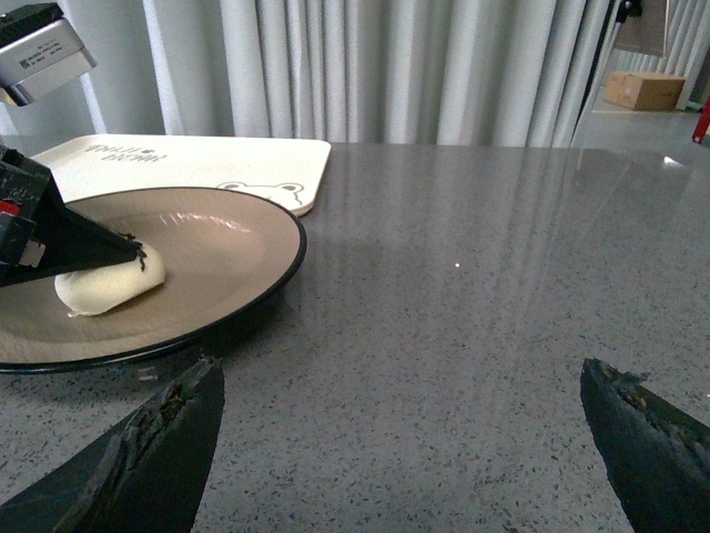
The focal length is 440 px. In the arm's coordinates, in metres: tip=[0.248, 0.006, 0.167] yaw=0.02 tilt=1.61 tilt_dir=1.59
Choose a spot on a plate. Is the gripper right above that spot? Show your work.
Plate: at (230, 247)
Where the gripper would land: below the picture
Offset right in the picture ≈ -0.107 m
Offset up in the picture ≈ 0.231 m
Picture right, in the arm's axes = (cos(yaw), sin(yaw)) = (cos(0.02), sin(0.02)) = (1.000, 0.020)
Picture up, in the arm's axes = (-sin(yaw), cos(yaw)) = (-0.020, 1.000)
Move = offset right × picture right + offset up × picture up = -0.107 × (1.000, 0.020) + 0.231 × (-0.020, 1.000) = (-0.112, 0.229) m
New position = tip + move = (0.248, 0.006) + (-0.112, 0.229) = (0.136, 0.235) m
Length of the move = √((-0.112)² + 0.229²) = 0.255 m
Lined up (within 0.02 m)? 0.255 ≥ 0.02, so no
